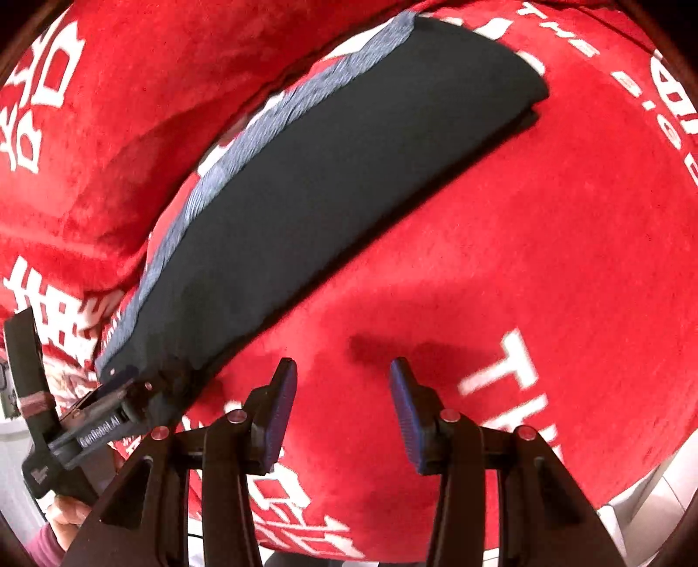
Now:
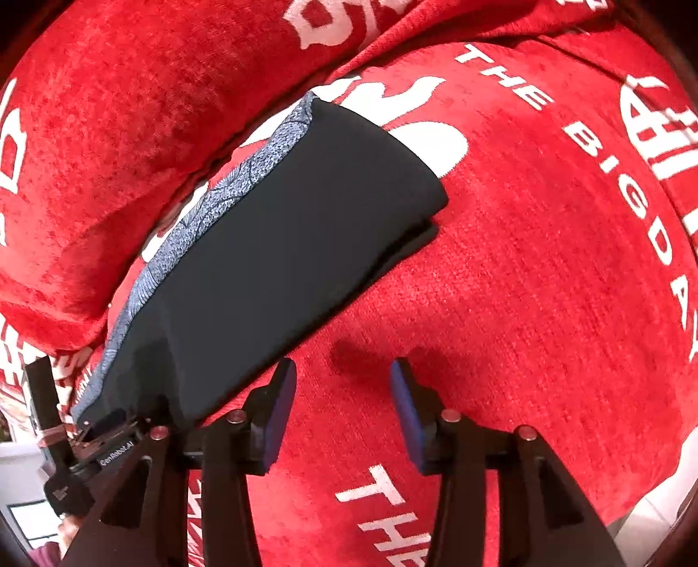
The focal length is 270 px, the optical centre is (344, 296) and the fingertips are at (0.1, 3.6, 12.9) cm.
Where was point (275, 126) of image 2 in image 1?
[359, 43]
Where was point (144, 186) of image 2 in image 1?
[217, 88]
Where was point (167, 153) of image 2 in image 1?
[249, 55]
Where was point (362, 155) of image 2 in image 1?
[470, 56]
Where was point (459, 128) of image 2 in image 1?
[536, 57]
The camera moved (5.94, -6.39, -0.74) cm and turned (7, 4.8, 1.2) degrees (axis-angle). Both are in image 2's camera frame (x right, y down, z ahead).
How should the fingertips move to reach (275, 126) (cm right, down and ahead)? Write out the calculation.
Same point in image 1: (359, 43)
Lens distortion: too large to triangulate
Depth by eye ≈ 21.0 cm
Right of the camera ≈ -6.5 cm
Down from the camera ≈ -16.0 cm
From the fingertips = (right, down, depth) − fingertips = (-6.5, -16.0, 21.0) − (0.1, 3.6, 12.9) = (-6.6, -19.6, 8.1) cm
Between the fingers? no
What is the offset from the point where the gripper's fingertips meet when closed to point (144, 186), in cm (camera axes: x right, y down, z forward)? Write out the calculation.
Same point in image 1: (217, 88)
Lens distortion: too large to triangulate
Depth by eye ≈ 19.7 cm
Right of the camera ≈ -19.9 cm
Down from the camera ≈ -10.9 cm
From the fingertips = (right, down, depth) − fingertips = (-19.9, -10.9, 19.7) − (0.1, 3.6, 12.9) = (-20.0, -14.5, 6.8) cm
Between the fingers? no
